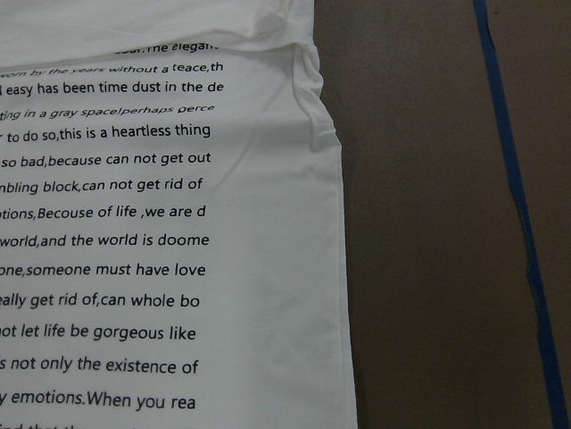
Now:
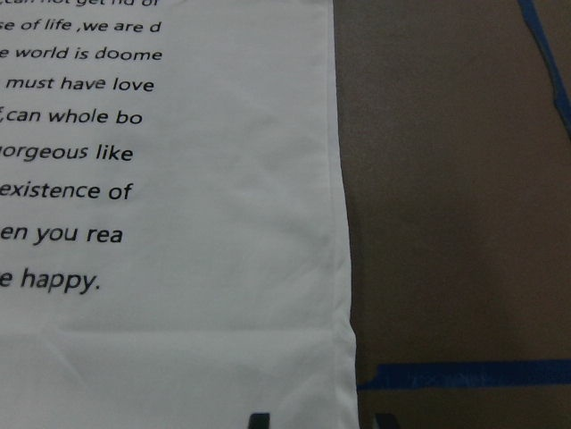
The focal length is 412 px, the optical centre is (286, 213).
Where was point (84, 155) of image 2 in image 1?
[161, 336]
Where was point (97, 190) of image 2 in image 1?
[174, 367]
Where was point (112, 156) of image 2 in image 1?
[181, 336]
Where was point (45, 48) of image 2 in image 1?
[119, 235]
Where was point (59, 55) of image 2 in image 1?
[131, 242]
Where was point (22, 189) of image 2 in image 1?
[122, 366]
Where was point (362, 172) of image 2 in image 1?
[367, 348]
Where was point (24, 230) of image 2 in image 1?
[128, 399]
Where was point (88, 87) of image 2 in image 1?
[156, 272]
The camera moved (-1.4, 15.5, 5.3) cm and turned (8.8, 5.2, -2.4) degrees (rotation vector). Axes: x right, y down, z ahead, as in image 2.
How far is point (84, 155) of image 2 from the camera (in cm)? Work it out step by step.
Same point in image 1: (161, 336)
Lens distortion: small
Corrected for the turn = (161, 336) rotated by (-8.8, -5.2, 2.4) degrees = (103, 408)
Parallax in y = 408 − 155 = 253 px
Pixels from centre = 408 − 213 = 195 px
Depth = (focal length × move down − pixels from centre × move ahead) / parallax = (412 × 15.5 − 195 × 5.3) / 253 = (6386 − 1033.5) / 253 = 5352.5 / 253 = 21.2 cm
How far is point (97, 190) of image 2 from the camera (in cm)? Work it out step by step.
Same point in image 1: (174, 367)
Lens distortion: small
Corrected for the turn = (174, 367) rotated by (-8.8, -5.2, 2.4) degrees = (114, 444)
Parallax in y = 444 − 190 = 254 px
Pixels from centre = 444 − 213 = 231 px
Depth = (focal length × move down − pixels from centre × move ahead) / parallax = (412 × 15.5 − 231 × 5.3) / 254 = (6386 − 1224.3) / 254 = 5161.7 / 254 = 20.3 cm
